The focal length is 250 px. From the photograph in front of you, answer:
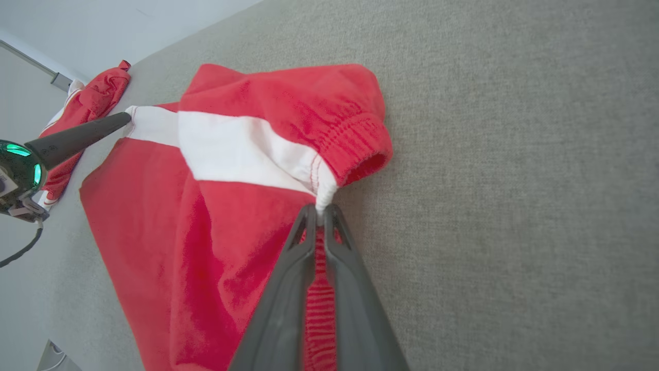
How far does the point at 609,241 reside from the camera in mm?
89

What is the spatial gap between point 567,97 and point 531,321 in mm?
99

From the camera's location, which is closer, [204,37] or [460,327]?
[460,327]

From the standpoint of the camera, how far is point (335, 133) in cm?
10.9

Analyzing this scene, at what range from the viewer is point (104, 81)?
38.2cm

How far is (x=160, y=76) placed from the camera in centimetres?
33.4

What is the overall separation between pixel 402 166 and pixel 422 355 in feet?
0.283

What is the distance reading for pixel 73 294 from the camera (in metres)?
0.255

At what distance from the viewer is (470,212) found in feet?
0.367

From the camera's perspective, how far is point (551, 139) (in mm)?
107

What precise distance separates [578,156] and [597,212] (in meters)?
0.024

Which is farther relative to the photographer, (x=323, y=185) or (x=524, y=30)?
(x=524, y=30)

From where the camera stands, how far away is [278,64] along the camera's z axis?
0.213 meters

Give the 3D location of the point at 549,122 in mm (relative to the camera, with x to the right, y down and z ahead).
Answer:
(100, -28, 110)

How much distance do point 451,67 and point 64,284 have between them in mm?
430

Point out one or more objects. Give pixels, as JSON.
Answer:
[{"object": "garment", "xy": [232, 205]}]

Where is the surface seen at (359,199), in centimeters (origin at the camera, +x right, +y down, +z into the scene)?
(1.7, 0.9, 13.6)
